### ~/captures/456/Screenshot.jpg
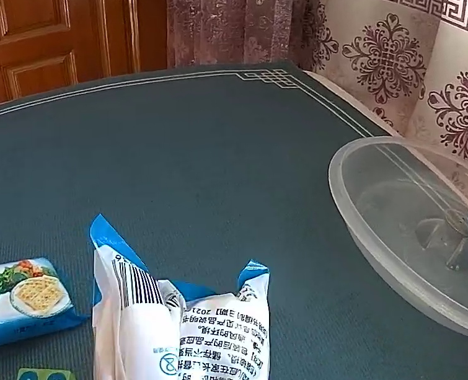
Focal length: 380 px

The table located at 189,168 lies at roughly 13.0 in from the camera.
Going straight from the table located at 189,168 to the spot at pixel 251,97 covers 7.3 in.
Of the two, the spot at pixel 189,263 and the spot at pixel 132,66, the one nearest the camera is the spot at pixel 189,263.
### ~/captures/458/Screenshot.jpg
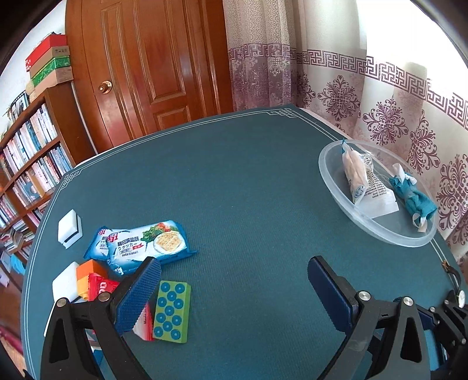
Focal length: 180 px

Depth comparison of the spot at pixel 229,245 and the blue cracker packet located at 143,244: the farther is the spot at pixel 229,245.
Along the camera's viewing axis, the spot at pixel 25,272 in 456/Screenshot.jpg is 7.2 in out.
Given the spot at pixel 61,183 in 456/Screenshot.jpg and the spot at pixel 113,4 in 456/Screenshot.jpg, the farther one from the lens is the spot at pixel 113,4 in 456/Screenshot.jpg.
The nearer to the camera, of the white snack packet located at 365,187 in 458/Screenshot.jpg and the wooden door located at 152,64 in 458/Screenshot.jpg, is the white snack packet.
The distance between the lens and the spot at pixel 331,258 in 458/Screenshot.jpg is 6.7 in.
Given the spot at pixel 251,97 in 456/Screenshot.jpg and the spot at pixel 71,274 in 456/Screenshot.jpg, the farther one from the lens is the spot at pixel 251,97 in 456/Screenshot.jpg.
